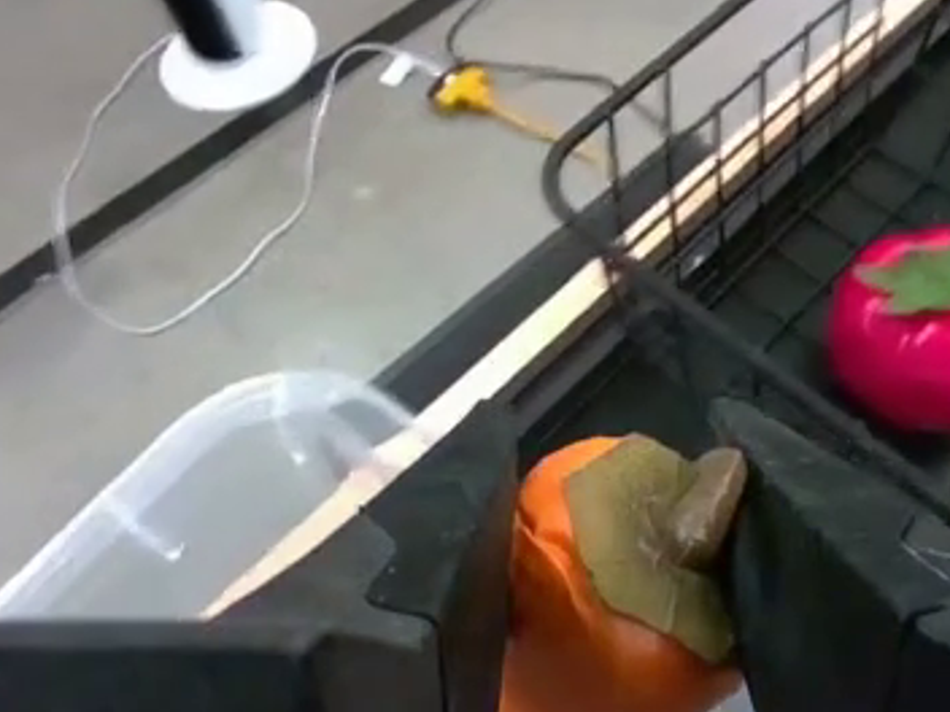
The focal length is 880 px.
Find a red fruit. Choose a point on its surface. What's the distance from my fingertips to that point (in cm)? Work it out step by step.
Where the fingertips would meet: at (615, 438), depth ≈ 11.0 cm
Red fruit: at (937, 335), depth ≈ 27.9 cm
Forward = object depth − fingertip depth = 27.9 − 11.0 = 16.9 cm
Right of the fingertips ≈ 11.9 cm
Down from the fingertips ≈ -0.3 cm
Distance = √(forward² + right² + down²) = √(16.9² + 11.9² + (-0.3)²) = 20.7 cm
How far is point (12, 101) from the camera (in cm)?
175.5
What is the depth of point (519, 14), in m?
1.726
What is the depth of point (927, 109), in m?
0.407
